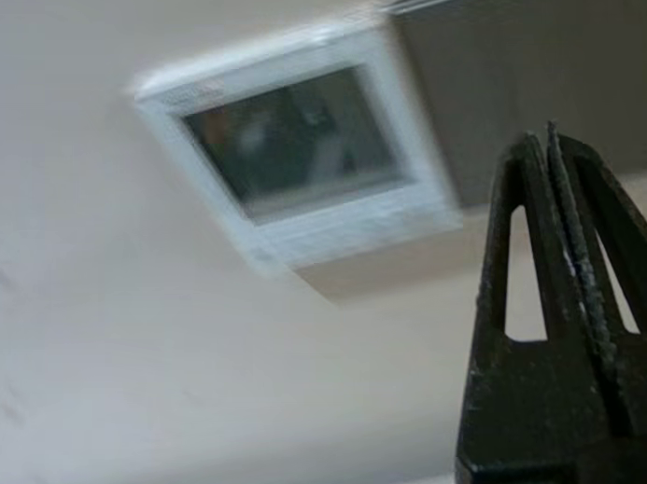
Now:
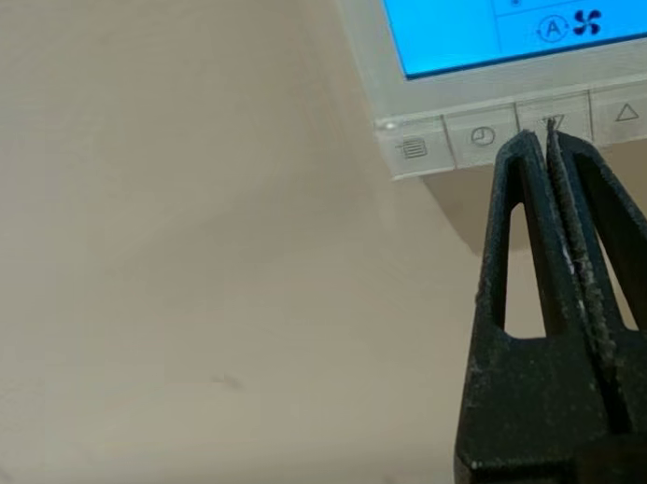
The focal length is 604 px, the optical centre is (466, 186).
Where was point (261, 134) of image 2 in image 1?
[197, 252]
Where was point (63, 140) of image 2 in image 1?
[63, 270]
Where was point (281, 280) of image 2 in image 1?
[229, 344]
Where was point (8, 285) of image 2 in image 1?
[35, 368]
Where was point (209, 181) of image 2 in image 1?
[167, 285]
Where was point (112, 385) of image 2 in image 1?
[119, 432]
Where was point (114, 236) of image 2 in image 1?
[106, 327]
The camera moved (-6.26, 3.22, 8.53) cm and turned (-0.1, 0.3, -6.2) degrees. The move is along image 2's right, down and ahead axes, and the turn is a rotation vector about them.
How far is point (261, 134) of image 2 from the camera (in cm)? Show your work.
Same point in image 1: (197, 252)
Lens distortion: small
With the camera's turn undone = (197, 252) rotated by (0.1, -0.3, 6.2) degrees = (188, 221)
Parallax in y = 221 − 134 = 87 px
Pixels from centre = 221 − 186 = 35 px
Depth = (focal length × move down − pixels from centre × move ahead) ÷ parallax = (604 × 3.22 − 35 × 8.53) ÷ 87 = (1944.88 − 298.55) ÷ 87 = 1646.33 ÷ 87 = 18.9 cm
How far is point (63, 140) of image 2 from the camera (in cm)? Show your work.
Same point in image 1: (63, 270)
Lens distortion: small
With the camera's turn undone = (63, 270) rotated by (0.1, -0.3, 6.2) degrees = (52, 225)
Parallax in y = 225 − 140 = 85 px
Pixels from centre = 225 − 186 = 39 px
Depth = (focal length × move down − pixels from centre × move ahead) ÷ parallax = (604 × 3.22 − 39 × 8.53) ÷ 85 = (1944.88 − 332.67) ÷ 85 = 1612.21 ÷ 85 = 19.0 cm
